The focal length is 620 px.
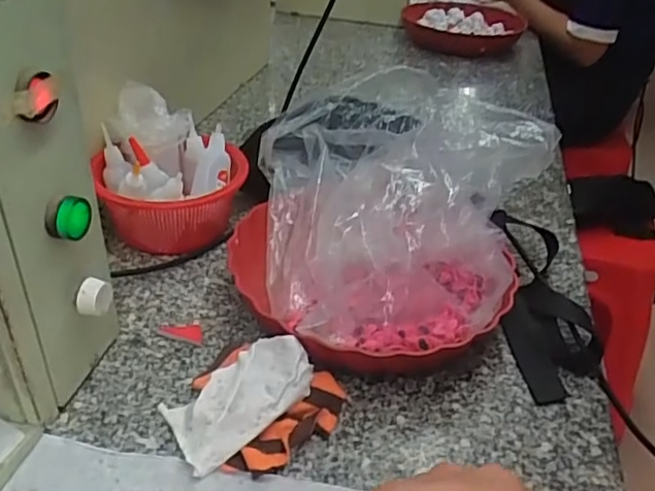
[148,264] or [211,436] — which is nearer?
[211,436]

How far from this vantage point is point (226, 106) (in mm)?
941

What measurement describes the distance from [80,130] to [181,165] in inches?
9.45

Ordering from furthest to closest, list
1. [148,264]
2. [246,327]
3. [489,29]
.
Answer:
[489,29] > [148,264] > [246,327]

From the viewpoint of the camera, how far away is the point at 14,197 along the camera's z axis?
0.35 m

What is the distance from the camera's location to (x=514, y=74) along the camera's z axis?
1130mm

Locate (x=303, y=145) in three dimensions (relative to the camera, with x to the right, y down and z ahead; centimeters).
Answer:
(-2.5, -10.4, 65.2)

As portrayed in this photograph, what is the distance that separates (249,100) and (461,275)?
52.4 centimetres

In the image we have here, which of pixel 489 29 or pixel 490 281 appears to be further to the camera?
pixel 489 29

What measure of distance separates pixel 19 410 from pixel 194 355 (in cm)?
13.3

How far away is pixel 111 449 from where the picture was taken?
0.42 m

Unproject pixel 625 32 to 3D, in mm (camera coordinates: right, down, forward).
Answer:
(641, -458, 1338)

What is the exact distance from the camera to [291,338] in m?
0.45

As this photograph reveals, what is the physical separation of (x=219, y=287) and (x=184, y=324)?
0.189 ft

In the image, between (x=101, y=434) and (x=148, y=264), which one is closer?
(x=101, y=434)

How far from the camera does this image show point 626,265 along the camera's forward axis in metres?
1.13

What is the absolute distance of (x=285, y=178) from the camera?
24.56 inches

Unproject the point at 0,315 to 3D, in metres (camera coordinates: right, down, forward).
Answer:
(-0.191, 0.041, 0.364)

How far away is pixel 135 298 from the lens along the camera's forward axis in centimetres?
55.6

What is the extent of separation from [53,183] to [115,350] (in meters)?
0.17

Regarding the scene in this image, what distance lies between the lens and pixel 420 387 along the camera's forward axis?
48.9cm

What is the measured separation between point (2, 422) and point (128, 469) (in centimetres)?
9.0

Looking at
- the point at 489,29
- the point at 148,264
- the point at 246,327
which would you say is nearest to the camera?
the point at 246,327
